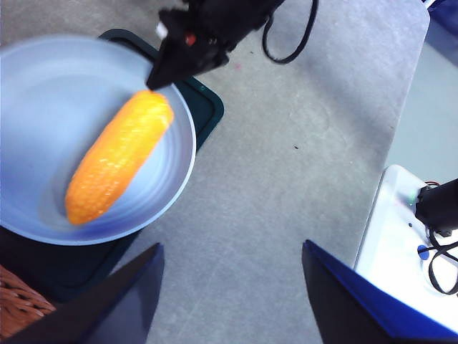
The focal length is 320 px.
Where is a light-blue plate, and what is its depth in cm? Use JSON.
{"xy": [43, 86], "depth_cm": 32.4}
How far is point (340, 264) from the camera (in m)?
0.099
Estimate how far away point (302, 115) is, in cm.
45.2
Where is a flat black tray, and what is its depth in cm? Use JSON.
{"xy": [208, 107], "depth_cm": 39.6}
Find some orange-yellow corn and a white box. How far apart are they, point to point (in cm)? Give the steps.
Orange-yellow corn: at (118, 165), depth ≈ 28.5 cm
White box: at (408, 237), depth ≈ 43.7 cm
Gap in the image plane ≈ 34.6 cm
Depth gap = 43.7 − 28.5 = 15.2 cm
Distance = √(gap in the image plane² + depth gap²) = √(34.6² + 15.2²) = 37.8 cm
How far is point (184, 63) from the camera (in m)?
0.294
